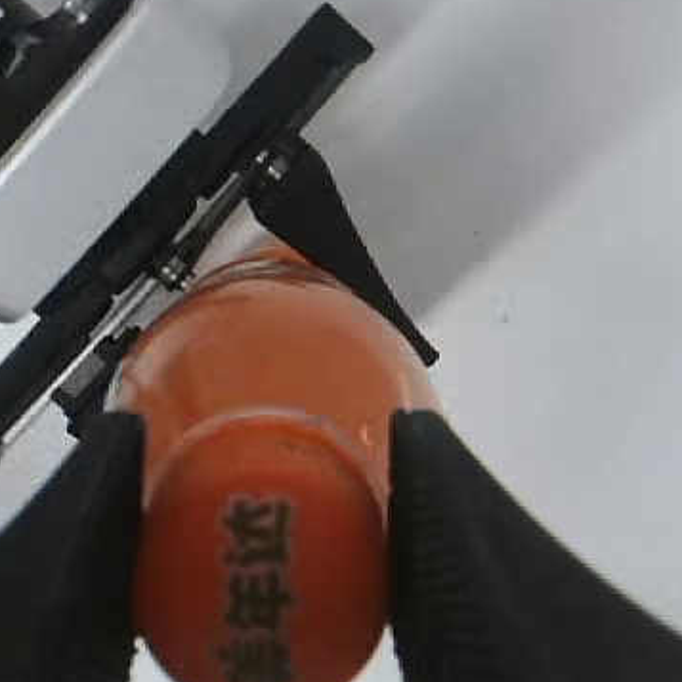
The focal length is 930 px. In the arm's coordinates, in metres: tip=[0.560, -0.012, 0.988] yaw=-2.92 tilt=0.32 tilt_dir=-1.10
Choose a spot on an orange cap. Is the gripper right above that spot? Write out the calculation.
Orange cap: pixel (260, 575)
Going straight down, the gripper lands at: (270, 486)
Error right in the picture ≈ 0.000 m
Error up in the picture ≈ -0.004 m
Picture right, in the arm's axes = (cos(yaw), sin(yaw)) = (cos(-2.92), sin(-2.92)) = (-0.976, -0.220)
Picture up, in the arm's axes = (-sin(yaw), cos(yaw)) = (0.220, -0.976)
Move = error right × picture right + error up × picture up = 0.000 × (-0.976, -0.220) + (-0.004) × (0.220, -0.976) = (-0.001, 0.004) m
Goal = tip + move = (0.560, -0.012) + (-0.001, 0.004) = (0.559, -0.008) m
Distance to move = √((-0.001)² + 0.004²) = 0.004 m
Lined up (within 0.02 m)? 0.004 < 0.02, so yes
